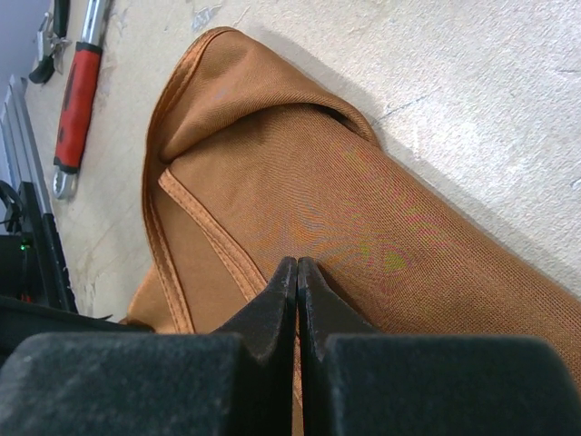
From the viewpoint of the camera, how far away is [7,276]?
36.1 cm

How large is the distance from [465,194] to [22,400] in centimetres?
11.6

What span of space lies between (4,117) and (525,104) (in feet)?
2.172

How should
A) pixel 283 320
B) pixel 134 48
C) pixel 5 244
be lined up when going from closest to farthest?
pixel 283 320
pixel 134 48
pixel 5 244

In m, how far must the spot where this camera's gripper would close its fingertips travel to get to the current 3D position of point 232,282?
0.042

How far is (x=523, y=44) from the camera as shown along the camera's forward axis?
0.109 metres

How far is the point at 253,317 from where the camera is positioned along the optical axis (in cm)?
8.8

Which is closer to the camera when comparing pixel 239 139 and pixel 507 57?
pixel 507 57

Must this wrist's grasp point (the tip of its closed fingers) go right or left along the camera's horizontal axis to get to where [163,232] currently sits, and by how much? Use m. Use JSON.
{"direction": "left", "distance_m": 0.067}

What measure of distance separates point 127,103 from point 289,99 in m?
0.188

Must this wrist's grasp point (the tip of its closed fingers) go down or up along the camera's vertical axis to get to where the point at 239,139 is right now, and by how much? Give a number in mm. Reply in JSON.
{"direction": "up", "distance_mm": 52}

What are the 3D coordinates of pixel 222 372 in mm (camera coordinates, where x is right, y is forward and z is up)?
(-6, 32, -13)

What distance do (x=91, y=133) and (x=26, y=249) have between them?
0.438 feet

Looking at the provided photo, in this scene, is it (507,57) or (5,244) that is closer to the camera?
(507,57)

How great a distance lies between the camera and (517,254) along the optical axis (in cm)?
10.6

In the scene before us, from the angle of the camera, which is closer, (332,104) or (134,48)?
(332,104)

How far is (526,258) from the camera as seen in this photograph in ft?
0.343

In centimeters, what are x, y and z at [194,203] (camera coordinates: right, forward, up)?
(-4.5, 18.8, 0.7)

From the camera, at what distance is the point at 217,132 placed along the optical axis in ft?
0.594

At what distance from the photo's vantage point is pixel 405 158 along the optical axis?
0.132m

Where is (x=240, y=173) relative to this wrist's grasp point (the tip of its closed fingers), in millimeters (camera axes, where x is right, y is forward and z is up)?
(-24, 23, 37)

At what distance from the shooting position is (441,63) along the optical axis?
0.126 meters

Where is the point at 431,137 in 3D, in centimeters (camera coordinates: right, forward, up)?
(4.6, 12.6, 2.6)

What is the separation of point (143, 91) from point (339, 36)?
6.60 inches

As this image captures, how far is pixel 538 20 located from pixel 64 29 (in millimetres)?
444

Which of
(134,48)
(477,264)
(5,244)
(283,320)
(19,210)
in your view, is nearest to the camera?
(283,320)

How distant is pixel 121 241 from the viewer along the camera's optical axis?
0.912ft
